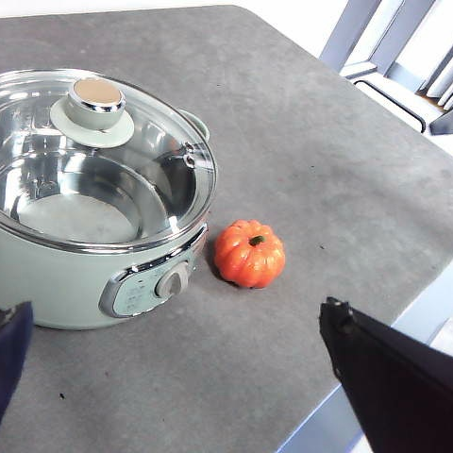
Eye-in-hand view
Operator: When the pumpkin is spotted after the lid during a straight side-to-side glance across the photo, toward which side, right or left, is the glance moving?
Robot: right
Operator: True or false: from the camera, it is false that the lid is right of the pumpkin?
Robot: true
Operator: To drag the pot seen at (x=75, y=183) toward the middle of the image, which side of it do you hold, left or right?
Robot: right
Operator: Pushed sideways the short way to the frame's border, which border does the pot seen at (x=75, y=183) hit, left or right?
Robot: left
